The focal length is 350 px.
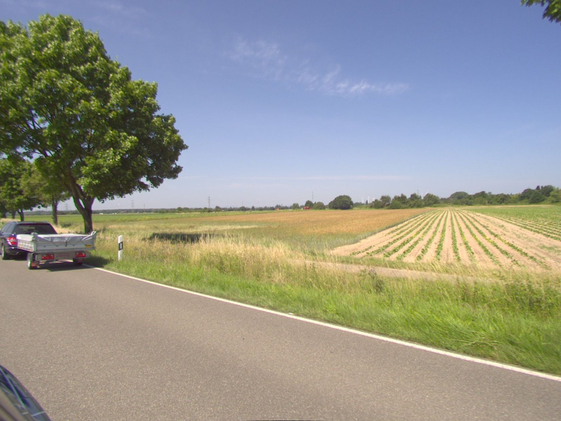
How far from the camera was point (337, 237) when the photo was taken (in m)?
26.6

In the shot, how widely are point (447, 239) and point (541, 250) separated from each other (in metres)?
8.22

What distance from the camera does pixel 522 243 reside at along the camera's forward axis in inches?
920

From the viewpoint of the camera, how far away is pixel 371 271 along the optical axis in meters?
12.4

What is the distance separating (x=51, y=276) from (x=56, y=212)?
1454 inches

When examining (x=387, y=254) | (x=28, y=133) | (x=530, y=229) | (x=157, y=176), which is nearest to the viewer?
(x=387, y=254)

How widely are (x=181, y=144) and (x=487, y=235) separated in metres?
26.5

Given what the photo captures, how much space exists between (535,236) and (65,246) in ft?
104

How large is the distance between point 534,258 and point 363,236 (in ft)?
44.4

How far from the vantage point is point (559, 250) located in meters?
19.0

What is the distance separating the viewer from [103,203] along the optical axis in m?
22.1

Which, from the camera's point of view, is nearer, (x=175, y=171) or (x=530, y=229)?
(x=175, y=171)

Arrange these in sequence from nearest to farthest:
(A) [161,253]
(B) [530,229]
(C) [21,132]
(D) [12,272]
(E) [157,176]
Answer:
(D) [12,272] < (A) [161,253] < (C) [21,132] < (E) [157,176] < (B) [530,229]

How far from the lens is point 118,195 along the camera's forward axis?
22.0 meters

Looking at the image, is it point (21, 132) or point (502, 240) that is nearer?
point (21, 132)

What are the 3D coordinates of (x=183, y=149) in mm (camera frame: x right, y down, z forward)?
(-6211, -3805, 22446)

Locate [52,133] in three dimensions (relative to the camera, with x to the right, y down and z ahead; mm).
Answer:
(-11073, -3630, 17177)

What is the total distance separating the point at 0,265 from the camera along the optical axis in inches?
463

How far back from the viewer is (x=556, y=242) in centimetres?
2305

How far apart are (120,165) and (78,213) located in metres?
6.76

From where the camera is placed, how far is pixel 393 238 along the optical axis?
30679 millimetres

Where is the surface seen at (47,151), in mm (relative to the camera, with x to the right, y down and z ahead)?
(-13127, -3227, 19989)

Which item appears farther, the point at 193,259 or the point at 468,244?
the point at 468,244
